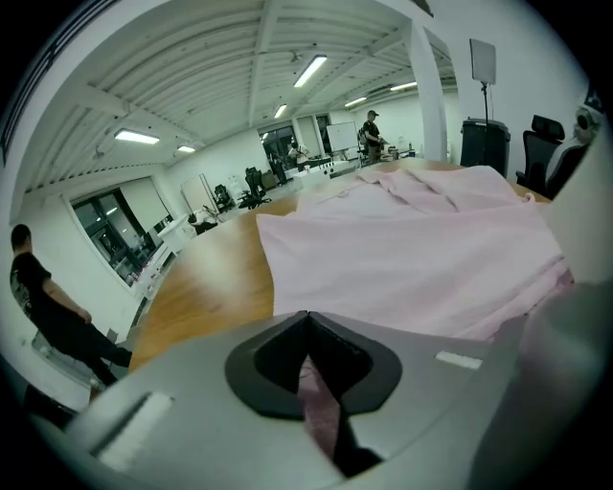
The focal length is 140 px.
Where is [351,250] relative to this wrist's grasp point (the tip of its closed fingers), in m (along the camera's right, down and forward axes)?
(0.047, -0.043, 0.055)

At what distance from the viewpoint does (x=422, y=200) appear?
208 mm

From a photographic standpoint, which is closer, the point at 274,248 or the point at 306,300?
the point at 306,300

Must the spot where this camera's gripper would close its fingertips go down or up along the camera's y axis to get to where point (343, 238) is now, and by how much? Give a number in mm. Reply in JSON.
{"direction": "up", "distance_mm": 57}

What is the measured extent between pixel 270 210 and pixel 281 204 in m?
0.036

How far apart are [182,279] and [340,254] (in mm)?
309

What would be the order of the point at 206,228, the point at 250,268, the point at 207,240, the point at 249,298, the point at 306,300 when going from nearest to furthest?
1. the point at 306,300
2. the point at 249,298
3. the point at 250,268
4. the point at 207,240
5. the point at 206,228

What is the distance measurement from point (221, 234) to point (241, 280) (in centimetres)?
23.6

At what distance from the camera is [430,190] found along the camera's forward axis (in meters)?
0.231

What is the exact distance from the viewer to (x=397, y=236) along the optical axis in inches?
6.22

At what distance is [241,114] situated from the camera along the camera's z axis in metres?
3.276

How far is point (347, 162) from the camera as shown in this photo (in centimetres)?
368.8

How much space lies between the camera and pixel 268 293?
16.1cm

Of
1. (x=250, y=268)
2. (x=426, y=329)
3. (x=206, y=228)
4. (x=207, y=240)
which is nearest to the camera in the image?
(x=426, y=329)

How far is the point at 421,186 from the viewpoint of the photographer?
0.252 meters

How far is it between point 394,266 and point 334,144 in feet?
17.450

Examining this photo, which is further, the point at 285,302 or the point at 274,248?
the point at 274,248

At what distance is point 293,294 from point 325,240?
8.6 centimetres

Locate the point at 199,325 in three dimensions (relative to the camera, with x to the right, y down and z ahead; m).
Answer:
(-0.131, 0.106, 0.143)

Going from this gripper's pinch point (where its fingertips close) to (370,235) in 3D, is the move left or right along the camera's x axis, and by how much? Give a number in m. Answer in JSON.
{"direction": "right", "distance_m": 0.076}

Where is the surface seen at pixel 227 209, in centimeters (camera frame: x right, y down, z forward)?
(-312.8, -133.7, 542.8)

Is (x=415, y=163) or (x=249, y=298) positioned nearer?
(x=249, y=298)

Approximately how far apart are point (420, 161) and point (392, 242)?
0.582 meters

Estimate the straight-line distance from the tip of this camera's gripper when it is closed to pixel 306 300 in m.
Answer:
0.019

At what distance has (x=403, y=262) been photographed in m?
0.123

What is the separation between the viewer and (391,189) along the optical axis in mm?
275

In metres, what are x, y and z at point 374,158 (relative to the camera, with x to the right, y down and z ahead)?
(1.764, -2.090, 3.114)
